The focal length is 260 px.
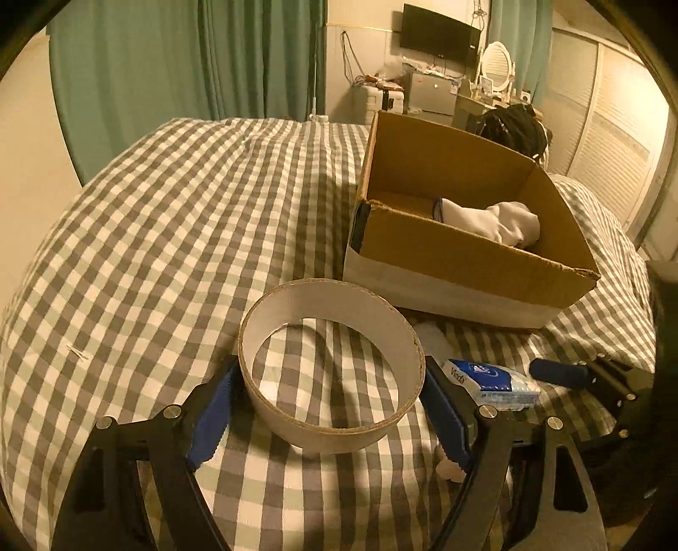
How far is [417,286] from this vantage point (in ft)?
0.547

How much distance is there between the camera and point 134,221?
14.2cm

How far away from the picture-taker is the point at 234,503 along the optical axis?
0.229ft

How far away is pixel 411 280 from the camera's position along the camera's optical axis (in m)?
0.164

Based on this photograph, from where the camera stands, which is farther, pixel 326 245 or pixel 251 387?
pixel 326 245

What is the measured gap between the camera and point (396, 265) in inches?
6.14

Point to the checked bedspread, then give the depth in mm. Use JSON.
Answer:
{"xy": [169, 237], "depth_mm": 157}

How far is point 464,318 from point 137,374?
224 mm

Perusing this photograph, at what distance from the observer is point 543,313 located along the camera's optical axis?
0.544ft

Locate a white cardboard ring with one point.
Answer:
(331,417)

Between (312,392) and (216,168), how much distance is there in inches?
9.06

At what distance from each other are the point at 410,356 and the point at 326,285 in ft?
0.172

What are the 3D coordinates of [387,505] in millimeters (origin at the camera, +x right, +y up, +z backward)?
(30, -112, -97)

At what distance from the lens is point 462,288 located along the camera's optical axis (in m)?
0.159

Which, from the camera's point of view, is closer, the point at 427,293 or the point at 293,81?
the point at 427,293

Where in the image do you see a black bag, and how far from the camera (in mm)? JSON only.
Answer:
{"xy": [513, 126], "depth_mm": 850}

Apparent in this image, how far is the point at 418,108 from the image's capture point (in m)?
1.375

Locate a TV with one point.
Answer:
(440, 31)

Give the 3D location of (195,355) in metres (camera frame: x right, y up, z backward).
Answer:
(-0.066, -0.033, -0.113)

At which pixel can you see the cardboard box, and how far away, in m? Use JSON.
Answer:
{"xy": [466, 292], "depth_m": 0.161}

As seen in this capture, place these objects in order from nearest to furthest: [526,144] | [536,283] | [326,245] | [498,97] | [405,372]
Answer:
[405,372] → [536,283] → [326,245] → [526,144] → [498,97]

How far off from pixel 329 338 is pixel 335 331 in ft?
0.040
